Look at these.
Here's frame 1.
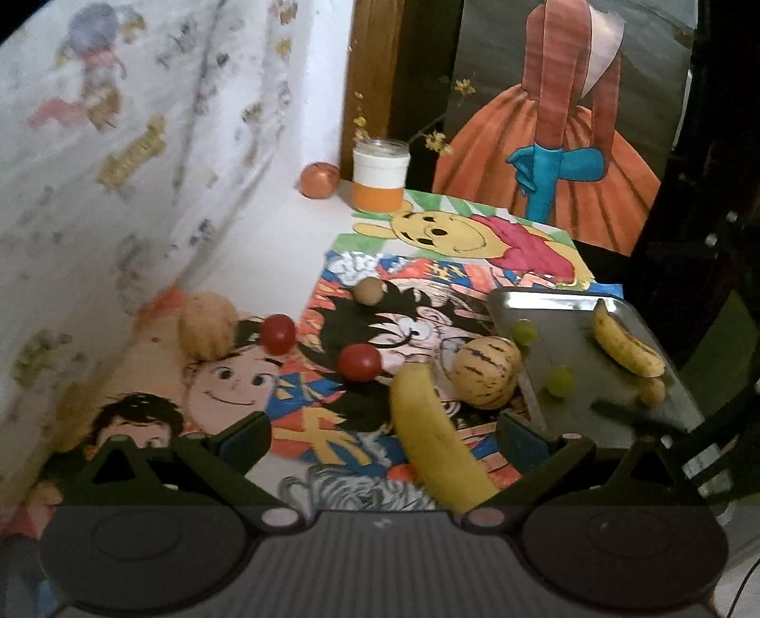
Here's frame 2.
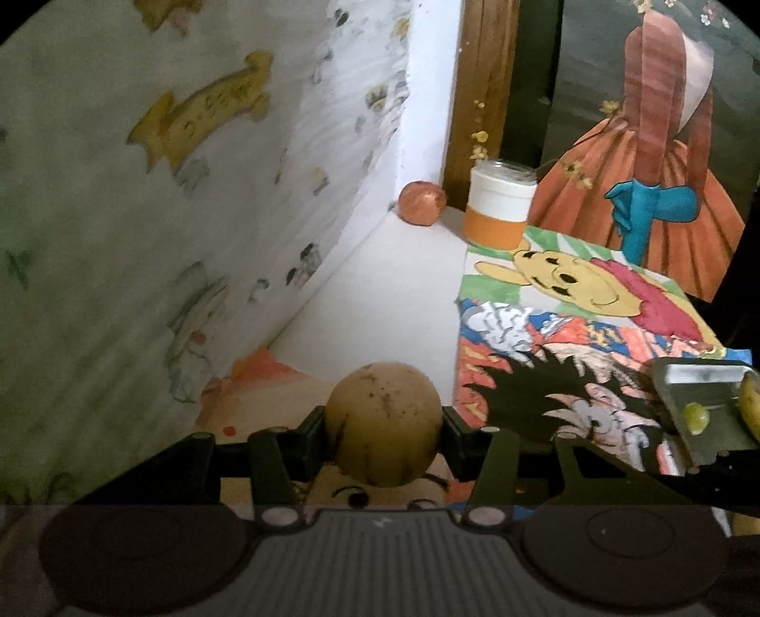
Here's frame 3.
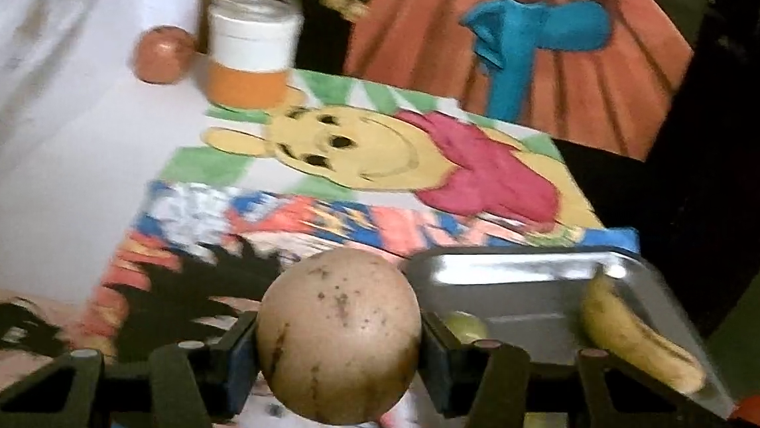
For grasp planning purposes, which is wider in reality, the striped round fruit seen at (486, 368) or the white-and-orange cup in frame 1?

the white-and-orange cup

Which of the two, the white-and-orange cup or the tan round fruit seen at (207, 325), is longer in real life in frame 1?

the white-and-orange cup

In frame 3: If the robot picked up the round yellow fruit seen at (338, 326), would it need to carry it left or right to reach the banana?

right

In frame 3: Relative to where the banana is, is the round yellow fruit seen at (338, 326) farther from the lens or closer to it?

closer

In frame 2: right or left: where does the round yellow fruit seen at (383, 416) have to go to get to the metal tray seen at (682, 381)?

right

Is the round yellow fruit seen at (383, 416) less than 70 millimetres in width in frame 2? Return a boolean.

true

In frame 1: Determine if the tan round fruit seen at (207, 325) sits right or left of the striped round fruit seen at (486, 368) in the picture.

left

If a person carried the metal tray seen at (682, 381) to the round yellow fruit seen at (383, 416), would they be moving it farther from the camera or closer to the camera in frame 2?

closer

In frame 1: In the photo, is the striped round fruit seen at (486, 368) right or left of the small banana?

left

